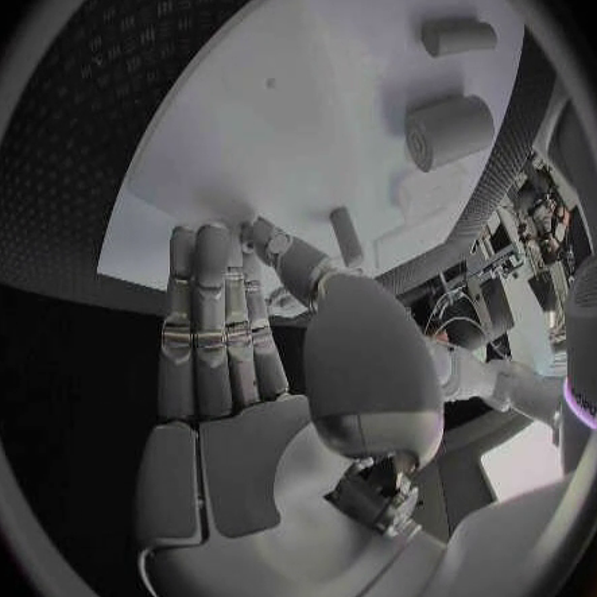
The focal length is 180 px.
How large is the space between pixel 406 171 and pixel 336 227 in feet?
0.263

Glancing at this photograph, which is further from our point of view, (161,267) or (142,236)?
(161,267)

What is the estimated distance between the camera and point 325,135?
87 mm

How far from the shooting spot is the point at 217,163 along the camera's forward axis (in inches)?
3.15

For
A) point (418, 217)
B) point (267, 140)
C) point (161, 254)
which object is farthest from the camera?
point (418, 217)

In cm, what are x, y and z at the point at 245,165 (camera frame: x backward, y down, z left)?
(-8.8, -5.9, 2.9)

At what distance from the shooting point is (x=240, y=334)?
101 millimetres

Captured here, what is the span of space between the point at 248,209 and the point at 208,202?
2.8 cm

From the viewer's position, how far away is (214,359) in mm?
86

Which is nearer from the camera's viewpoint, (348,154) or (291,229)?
(348,154)

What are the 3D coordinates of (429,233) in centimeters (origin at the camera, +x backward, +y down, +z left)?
(-24.4, -8.2, -21.3)

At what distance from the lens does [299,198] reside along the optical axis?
0.123 meters

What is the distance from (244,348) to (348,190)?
121 millimetres

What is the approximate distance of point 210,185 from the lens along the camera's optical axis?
90 mm

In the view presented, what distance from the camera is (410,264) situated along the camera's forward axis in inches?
16.06

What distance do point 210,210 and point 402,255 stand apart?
32.3cm

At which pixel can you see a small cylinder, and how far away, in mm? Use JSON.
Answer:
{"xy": [347, 235], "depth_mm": 129}

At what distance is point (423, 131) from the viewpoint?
74mm
